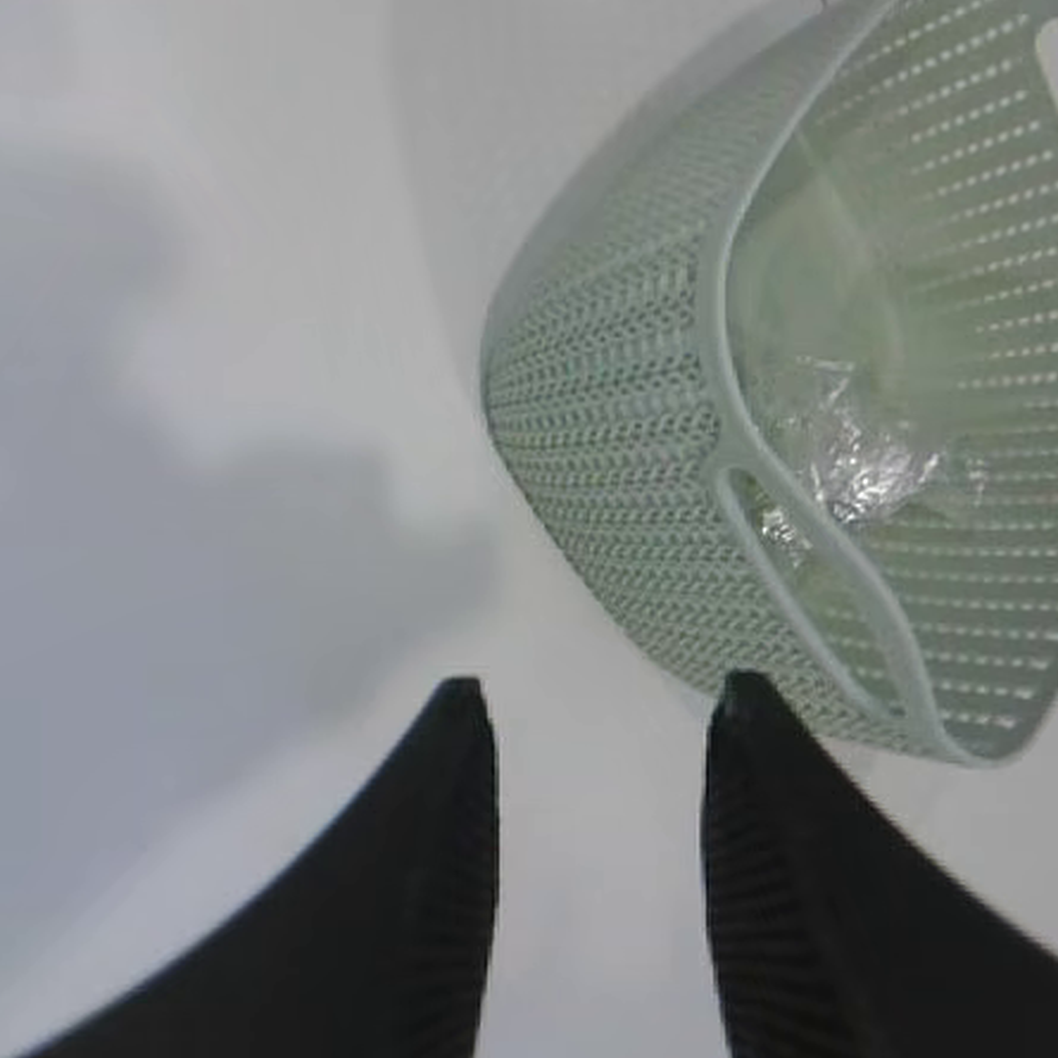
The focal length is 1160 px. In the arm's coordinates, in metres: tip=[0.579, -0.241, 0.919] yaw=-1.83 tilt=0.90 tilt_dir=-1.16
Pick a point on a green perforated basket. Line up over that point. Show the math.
Green perforated basket: pixel (628, 391)
Spot straight below the gripper: (71, 648)
Error right in the image ≈ 0.080 m
Error up in the image ≈ 0.049 m
Image right, in the arm's axes = (cos(yaw), sin(yaw)) = (cos(-1.83), sin(-1.83)) = (-0.256, -0.967)
Image up, in the arm's axes = (-sin(yaw), cos(yaw)) = (0.967, -0.256)
Move = error right × image right + error up × image up = 0.080 × (-0.256, -0.967) + 0.049 × (0.967, -0.256) = (0.027, -0.090) m
Target = tip + move = (0.579, -0.241) + (0.027, -0.090) = (0.606, -0.331) m
Distance to move = √(0.027² + (-0.090)²) = 0.094 m
Lined up before the move (within 0.02 m)? 0.094 ≥ 0.02, so no
